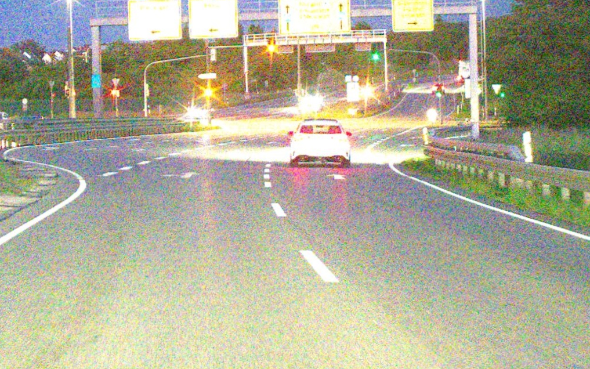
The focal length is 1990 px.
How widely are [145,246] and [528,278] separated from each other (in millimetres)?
5452

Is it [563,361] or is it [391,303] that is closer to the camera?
[563,361]

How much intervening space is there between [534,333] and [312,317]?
1.77m

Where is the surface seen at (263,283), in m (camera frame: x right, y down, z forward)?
(-0.28, 0.86, 17.45)

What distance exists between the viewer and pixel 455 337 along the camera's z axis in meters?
13.2

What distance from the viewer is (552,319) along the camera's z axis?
568 inches

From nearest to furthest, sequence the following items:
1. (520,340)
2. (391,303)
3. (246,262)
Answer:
(520,340) → (391,303) → (246,262)

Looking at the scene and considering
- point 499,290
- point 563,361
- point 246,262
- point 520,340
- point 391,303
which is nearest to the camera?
point 563,361

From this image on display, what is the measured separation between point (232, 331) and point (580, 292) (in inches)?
164

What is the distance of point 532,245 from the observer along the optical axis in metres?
22.8

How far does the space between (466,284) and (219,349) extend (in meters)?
5.30

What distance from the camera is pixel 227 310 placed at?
15.1 metres

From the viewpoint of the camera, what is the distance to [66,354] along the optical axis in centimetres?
1229

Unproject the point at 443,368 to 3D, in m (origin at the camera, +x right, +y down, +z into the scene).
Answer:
(0.86, 1.06, 11.61)

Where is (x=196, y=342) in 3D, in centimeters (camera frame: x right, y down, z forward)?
(-65, 103, 1303)

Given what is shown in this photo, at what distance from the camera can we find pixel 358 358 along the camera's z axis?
12.2 metres

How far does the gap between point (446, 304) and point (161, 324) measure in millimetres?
2600

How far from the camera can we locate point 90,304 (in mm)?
15473

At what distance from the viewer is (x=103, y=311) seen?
49.1 ft

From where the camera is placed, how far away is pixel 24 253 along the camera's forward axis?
834 inches

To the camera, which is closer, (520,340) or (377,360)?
(377,360)

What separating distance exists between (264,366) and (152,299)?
4.28m
